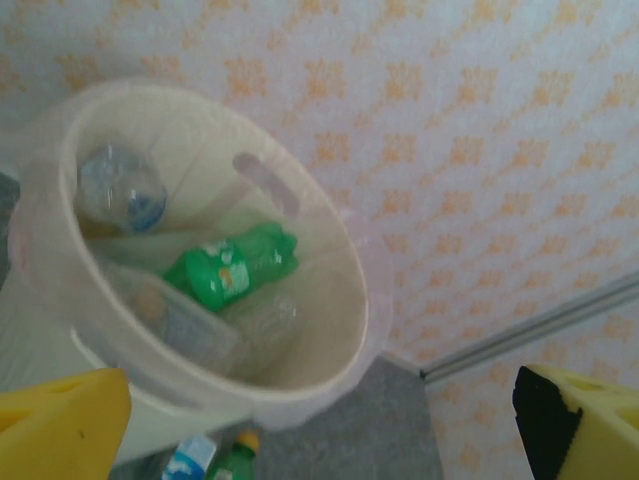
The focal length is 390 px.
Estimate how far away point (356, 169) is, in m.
0.56
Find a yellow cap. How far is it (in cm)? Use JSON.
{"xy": [247, 439], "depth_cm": 48.6}
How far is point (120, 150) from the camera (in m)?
0.28
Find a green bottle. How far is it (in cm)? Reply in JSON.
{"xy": [218, 272], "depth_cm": 33.6}
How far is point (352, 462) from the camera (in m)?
0.64
